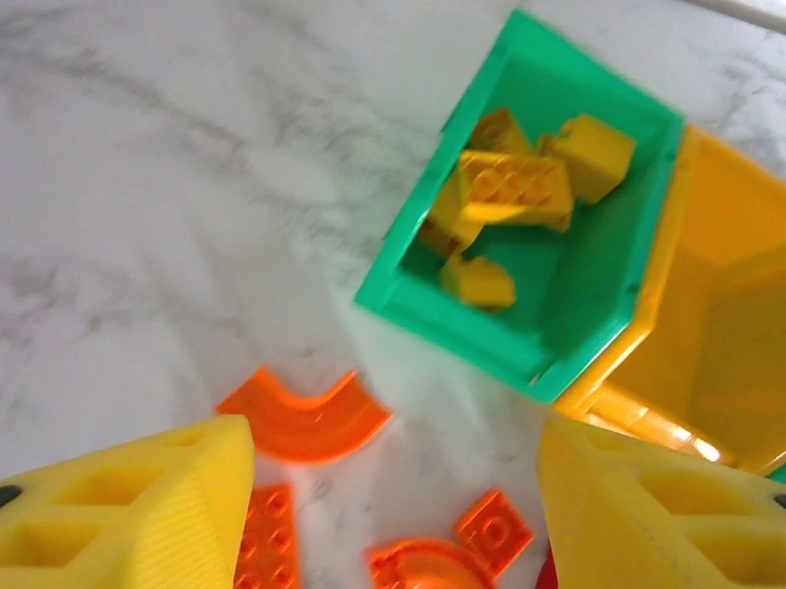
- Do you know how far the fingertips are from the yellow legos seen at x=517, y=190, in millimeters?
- 197 millimeters.
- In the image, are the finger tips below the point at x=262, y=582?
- No.
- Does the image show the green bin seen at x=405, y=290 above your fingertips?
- Yes.
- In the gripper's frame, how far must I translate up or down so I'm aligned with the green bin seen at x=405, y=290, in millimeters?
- Down by 45 millimeters.
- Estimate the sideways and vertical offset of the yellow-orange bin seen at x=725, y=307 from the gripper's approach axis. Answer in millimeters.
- Right by 228 millimeters, then down by 100 millimeters.
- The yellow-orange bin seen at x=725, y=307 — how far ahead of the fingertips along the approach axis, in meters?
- 0.220 meters.
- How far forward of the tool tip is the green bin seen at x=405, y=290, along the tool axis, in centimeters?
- 14.2 centimeters.
